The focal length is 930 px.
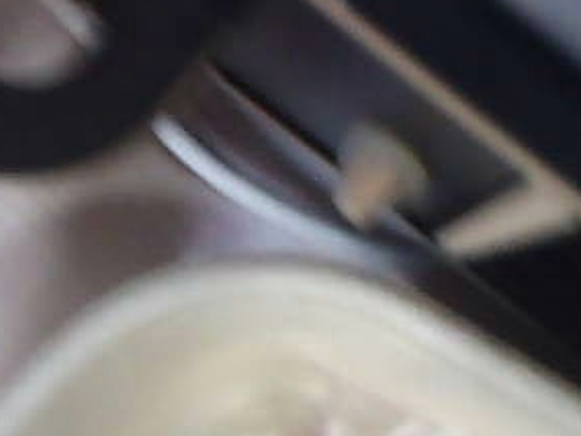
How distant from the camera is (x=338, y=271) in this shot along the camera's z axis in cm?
12.5

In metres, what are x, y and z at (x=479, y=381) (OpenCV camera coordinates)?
(0.026, 0.023, 0.127)

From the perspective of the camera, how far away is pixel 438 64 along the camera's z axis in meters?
0.066

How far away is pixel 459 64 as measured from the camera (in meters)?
0.066

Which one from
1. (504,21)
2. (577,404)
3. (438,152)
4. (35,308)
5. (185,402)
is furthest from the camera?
(35,308)

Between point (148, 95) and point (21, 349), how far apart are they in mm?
87

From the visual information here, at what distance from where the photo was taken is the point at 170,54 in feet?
0.338

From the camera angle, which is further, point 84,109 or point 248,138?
point 248,138

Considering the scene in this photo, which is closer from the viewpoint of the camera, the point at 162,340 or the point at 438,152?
the point at 438,152

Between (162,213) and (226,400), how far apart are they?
3.8cm

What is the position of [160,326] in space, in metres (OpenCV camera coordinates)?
(-0.018, 0.015, 0.127)

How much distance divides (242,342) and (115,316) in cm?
1.8

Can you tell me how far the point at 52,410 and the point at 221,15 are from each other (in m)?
0.060

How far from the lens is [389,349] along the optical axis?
5.00 inches

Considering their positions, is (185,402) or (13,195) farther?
(13,195)

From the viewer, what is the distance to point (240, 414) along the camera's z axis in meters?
0.166

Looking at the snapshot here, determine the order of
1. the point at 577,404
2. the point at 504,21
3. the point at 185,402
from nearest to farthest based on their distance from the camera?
1. the point at 504,21
2. the point at 577,404
3. the point at 185,402

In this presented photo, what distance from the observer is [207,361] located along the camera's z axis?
0.467ft

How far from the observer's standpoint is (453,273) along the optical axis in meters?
0.172

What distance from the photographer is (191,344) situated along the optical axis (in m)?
0.130

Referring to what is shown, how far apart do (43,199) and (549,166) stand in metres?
0.128

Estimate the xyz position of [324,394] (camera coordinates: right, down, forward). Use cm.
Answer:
(0.6, 3.2, 16.5)
